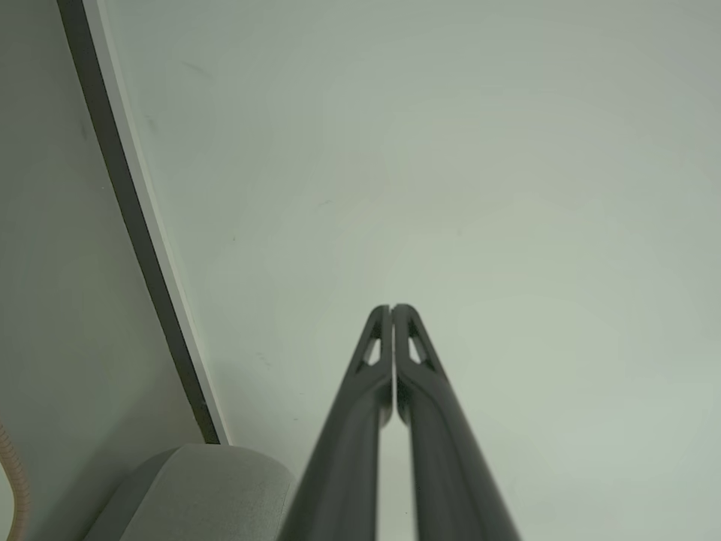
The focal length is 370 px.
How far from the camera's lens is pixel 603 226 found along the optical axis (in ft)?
2.01

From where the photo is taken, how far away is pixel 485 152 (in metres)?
0.58

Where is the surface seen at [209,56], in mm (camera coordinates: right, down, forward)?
(-223, -317, 562)

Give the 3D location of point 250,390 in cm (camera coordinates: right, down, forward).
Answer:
(-25.7, 28.2, 86.3)

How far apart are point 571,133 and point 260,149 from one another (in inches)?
19.59

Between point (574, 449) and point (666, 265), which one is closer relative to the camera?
point (666, 265)

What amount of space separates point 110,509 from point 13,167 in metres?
0.55

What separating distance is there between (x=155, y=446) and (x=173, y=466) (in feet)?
0.52

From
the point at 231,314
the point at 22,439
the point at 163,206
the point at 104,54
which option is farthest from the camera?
the point at 231,314

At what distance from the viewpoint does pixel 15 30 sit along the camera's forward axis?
1.596 ft

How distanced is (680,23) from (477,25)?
285 mm

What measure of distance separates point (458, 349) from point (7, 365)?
0.73 m

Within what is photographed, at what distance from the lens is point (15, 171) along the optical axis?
496 millimetres

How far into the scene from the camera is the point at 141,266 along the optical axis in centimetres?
73.1

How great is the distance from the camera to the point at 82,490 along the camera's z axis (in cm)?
58.9

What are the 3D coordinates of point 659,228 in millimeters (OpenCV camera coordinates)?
(524, -74, 600)

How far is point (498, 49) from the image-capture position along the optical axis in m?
0.52

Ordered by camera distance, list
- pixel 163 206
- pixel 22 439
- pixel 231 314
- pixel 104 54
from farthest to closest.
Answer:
pixel 231 314, pixel 163 206, pixel 104 54, pixel 22 439

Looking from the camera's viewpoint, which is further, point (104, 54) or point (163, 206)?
point (163, 206)

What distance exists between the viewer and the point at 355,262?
69.1 cm

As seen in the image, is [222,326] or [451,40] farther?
[222,326]

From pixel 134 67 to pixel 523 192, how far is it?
644mm

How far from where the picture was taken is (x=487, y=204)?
619 mm
